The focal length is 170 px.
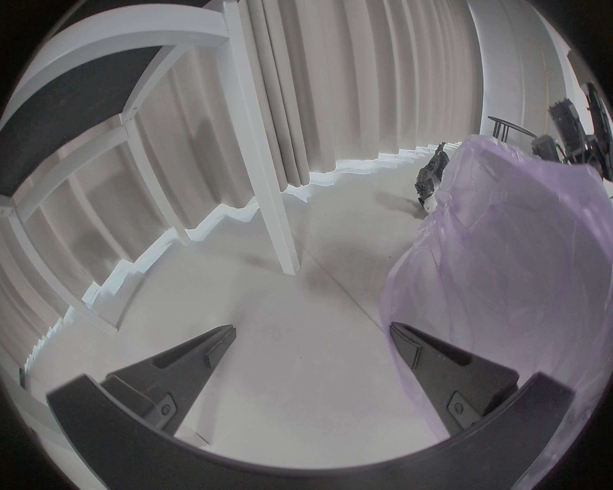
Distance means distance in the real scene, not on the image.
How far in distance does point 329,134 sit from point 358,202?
0.982 ft

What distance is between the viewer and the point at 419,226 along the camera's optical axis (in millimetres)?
365

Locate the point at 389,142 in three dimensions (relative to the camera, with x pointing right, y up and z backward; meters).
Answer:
(0.417, 0.517, -0.685)

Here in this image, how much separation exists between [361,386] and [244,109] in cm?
34.9

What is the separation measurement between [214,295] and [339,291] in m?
0.245

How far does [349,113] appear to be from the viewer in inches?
22.31

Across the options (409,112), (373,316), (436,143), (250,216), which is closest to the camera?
(373,316)

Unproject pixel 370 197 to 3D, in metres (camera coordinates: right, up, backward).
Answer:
(0.207, 0.153, -0.493)

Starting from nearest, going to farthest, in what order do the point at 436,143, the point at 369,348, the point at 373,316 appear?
the point at 369,348
the point at 373,316
the point at 436,143

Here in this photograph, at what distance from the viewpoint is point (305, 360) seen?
7.87 inches

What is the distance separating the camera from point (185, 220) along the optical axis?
1.436ft

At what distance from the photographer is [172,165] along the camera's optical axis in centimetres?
35.7

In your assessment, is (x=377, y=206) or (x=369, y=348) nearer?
(x=369, y=348)

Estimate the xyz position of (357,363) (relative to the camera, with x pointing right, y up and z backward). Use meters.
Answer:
(0.069, -0.159, -0.187)

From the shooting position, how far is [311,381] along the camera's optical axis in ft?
0.587

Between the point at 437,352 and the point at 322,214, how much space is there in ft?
1.418

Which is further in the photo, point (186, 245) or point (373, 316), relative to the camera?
point (186, 245)

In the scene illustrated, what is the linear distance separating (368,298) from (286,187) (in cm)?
43.8

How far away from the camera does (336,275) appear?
30.1 centimetres

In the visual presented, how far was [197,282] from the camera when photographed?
33.3 cm

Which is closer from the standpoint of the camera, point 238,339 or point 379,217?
point 238,339

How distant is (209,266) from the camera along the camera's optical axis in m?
0.367
